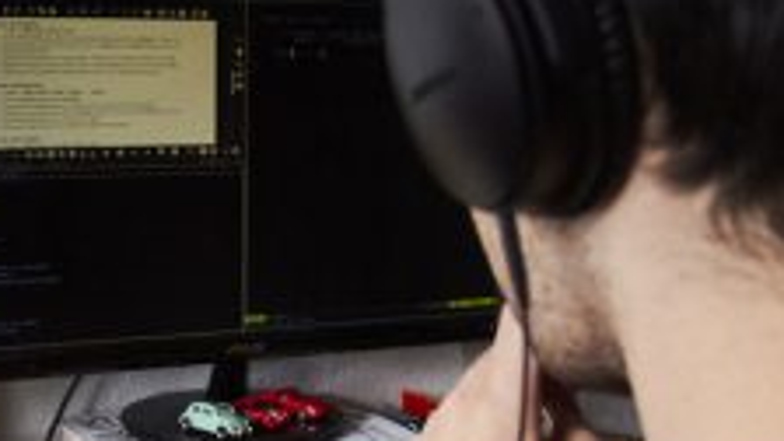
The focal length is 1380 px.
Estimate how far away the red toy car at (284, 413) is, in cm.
124.4
